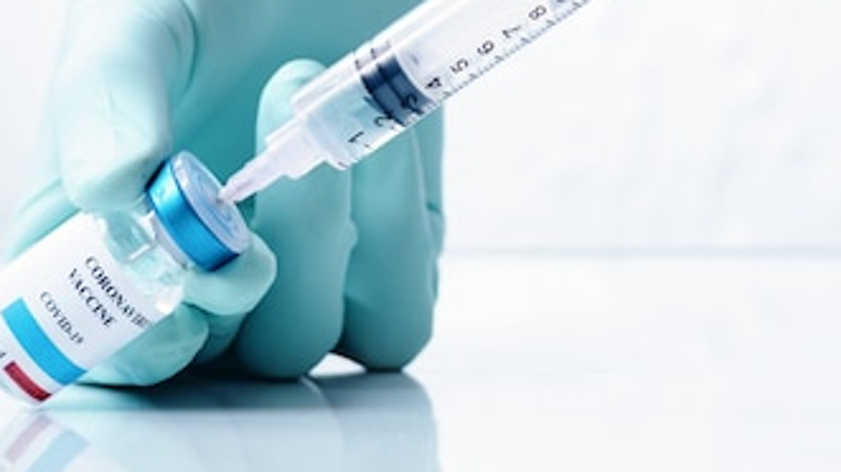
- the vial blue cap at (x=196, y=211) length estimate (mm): 19
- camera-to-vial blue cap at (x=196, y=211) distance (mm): 490
